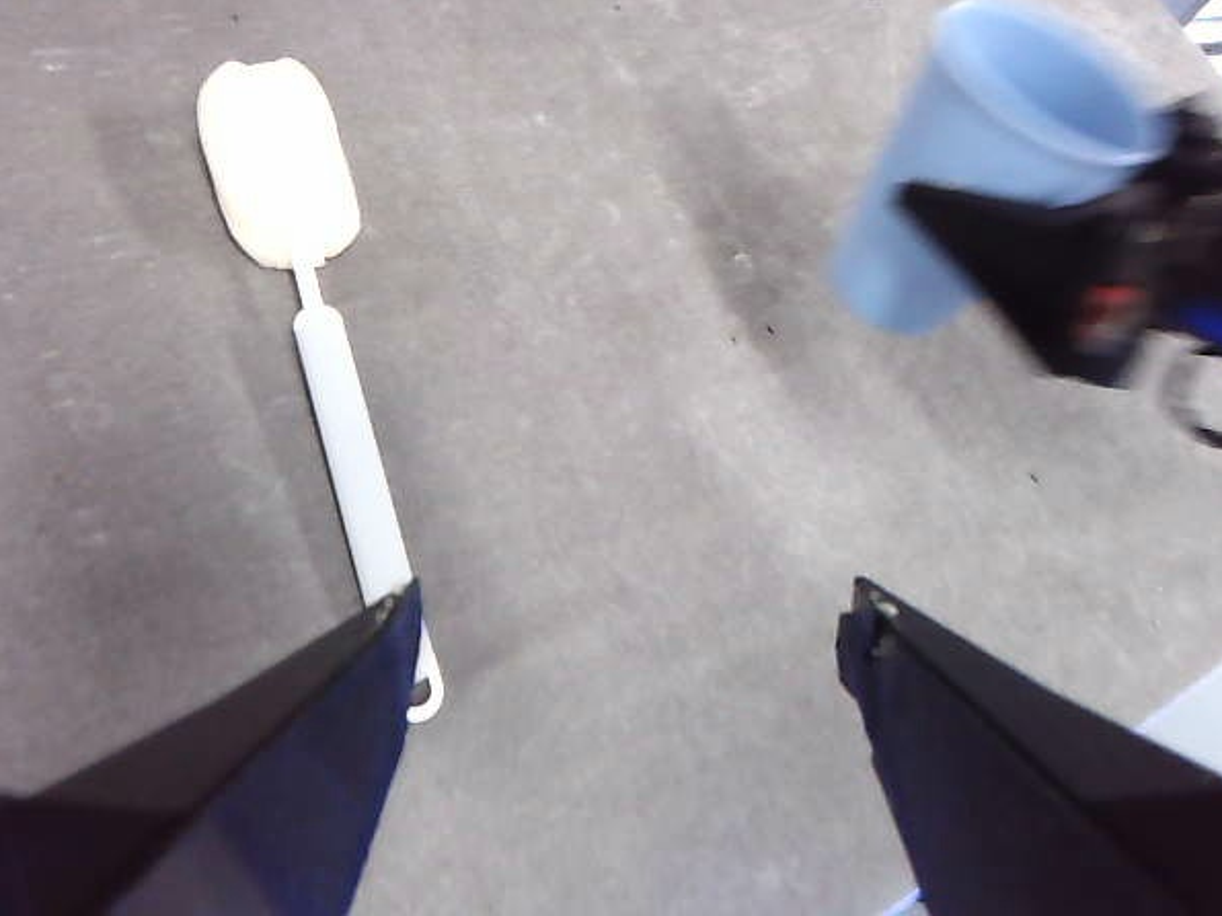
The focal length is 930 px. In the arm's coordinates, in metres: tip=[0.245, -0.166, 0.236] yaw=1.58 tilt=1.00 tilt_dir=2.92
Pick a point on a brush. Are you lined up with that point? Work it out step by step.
Brush: pixel (341, 446)
Going straight down, the gripper lands at: (408, 873)
Gap right in the picture ≈ -0.048 m
Gap up in the picture ≈ 0.141 m
Picture right, in the arm's axes = (cos(yaw), sin(yaw)) = (cos(1.58), sin(1.58)) = (-0.009, 1.000)
Picture up, in the arm's axes = (-sin(yaw), cos(yaw)) = (-1.000, -0.009)
Move = gap right * picture right + gap up * picture up = -0.048 * (-0.009, 1.000) + 0.141 * (-1.000, -0.009) = (-0.141, -0.049) m
New position = tip + move = (0.245, -0.166) + (-0.141, -0.049) = (0.104, -0.215) m
Length of the move = sqrt((-0.141)^2 + (-0.049)^2) = 0.149 m
Lined up (within 0.02 m)? 0.149 >= 0.02, so no
